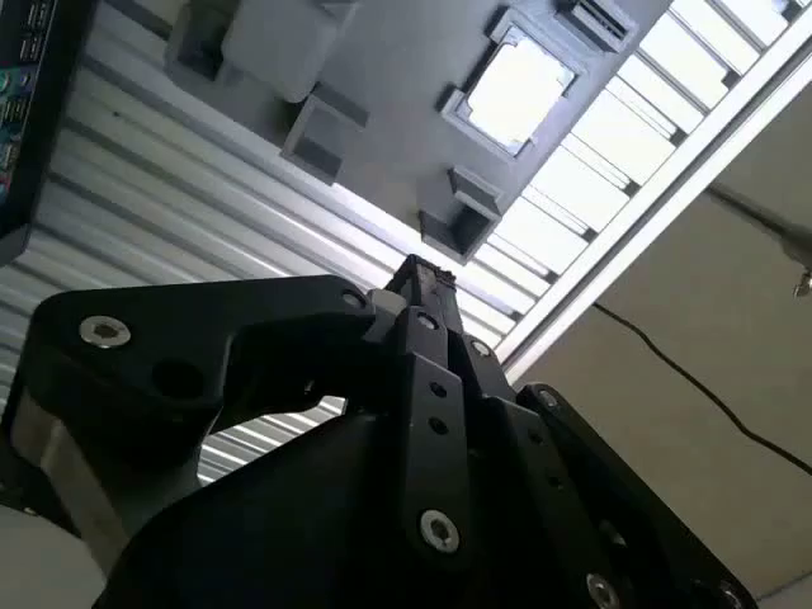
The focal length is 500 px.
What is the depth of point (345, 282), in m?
0.113
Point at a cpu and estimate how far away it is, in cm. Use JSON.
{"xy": [514, 93], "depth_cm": 27.7}
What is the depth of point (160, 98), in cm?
29.5
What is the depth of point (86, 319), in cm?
7.0
